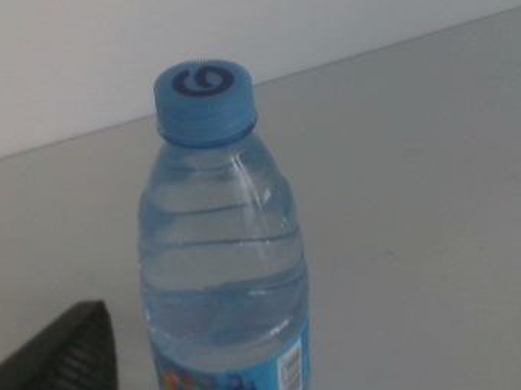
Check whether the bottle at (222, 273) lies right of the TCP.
no
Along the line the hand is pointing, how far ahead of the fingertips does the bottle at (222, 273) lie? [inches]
3.9
